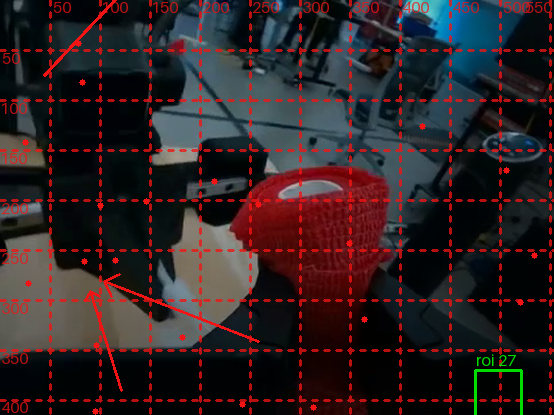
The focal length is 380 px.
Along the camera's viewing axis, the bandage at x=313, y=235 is 0.3 ft out.
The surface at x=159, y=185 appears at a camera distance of 0.7 ft.
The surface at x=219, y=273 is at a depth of 1.7 ft.
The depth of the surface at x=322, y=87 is 16.0 ft.
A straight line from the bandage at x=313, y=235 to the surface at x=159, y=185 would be 0.5 ft long.
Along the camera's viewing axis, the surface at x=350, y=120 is 9.3 ft out.
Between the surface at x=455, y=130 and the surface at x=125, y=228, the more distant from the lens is the surface at x=455, y=130.
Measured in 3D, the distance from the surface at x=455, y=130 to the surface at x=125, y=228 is 17.3 ft.
